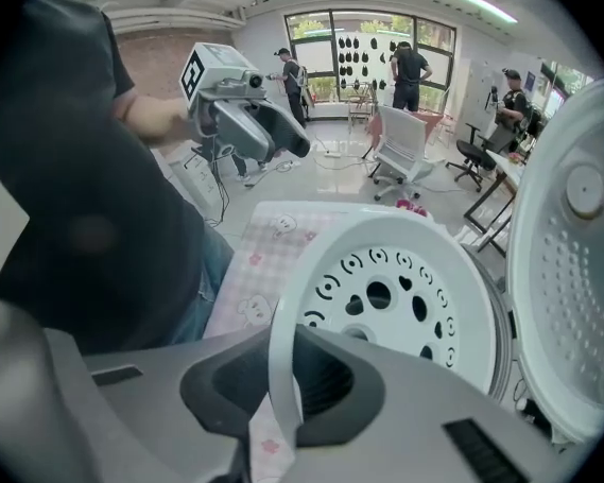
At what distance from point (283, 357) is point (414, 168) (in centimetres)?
153.8

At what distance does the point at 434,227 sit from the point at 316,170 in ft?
7.256

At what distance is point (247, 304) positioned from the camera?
0.363 meters

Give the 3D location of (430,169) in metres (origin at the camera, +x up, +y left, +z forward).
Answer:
(0.629, -1.120, 1.143)

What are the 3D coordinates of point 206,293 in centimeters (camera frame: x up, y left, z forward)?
(-13.0, 23.7, 34.8)

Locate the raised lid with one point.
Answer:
(577,255)

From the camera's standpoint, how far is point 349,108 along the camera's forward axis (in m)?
2.812

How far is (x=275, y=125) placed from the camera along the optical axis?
0.193 m

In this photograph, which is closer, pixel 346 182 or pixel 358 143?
pixel 346 182

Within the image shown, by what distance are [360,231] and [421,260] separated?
0.295ft

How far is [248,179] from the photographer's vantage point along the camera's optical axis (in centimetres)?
226.5

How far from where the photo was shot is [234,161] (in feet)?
7.178

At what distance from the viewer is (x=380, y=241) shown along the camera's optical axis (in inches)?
5.99

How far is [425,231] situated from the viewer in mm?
149

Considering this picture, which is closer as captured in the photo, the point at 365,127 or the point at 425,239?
the point at 425,239

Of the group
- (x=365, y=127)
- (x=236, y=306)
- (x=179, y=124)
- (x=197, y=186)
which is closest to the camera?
(x=179, y=124)

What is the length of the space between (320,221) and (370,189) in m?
1.586

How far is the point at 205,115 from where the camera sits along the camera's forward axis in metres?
0.148
